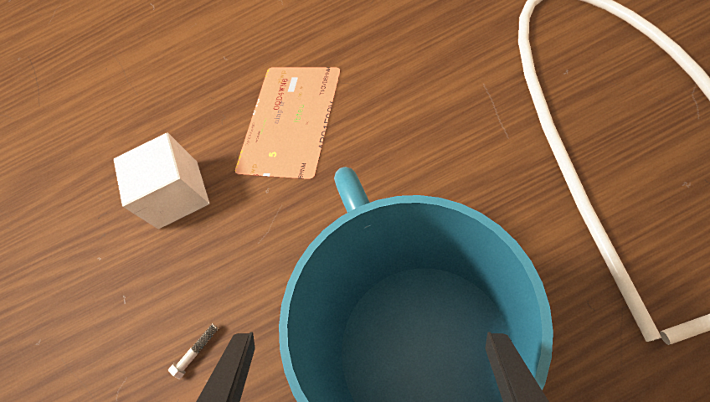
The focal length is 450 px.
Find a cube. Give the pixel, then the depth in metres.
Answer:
(160, 182), 0.252 metres

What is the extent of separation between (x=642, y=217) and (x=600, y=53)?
0.351ft

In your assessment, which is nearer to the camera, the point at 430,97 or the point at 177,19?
the point at 430,97

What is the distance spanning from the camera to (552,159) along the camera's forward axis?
0.814 feet

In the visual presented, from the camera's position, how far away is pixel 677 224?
0.723ft

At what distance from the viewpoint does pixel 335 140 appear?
28.3cm

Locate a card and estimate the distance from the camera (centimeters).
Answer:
[289,123], 29.6 centimeters

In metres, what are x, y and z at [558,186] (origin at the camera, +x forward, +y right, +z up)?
(0.241, 0.108, 0.008)

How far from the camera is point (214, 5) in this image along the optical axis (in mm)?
365

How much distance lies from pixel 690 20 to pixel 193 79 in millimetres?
324

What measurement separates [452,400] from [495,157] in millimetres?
130

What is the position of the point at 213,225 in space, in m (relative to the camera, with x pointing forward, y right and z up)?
(0.275, -0.086, -0.015)

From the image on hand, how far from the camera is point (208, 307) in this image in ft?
0.828

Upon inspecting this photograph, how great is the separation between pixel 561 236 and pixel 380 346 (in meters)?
0.106

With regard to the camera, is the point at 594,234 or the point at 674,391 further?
the point at 594,234

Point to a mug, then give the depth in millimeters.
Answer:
[409, 304], 226 millimeters

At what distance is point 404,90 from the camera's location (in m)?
0.289

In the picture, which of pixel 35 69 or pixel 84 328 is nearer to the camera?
pixel 84 328

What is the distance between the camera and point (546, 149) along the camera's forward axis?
0.825 ft

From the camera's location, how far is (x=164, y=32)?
363 mm

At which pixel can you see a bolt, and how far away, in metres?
(192, 353), 0.236 metres
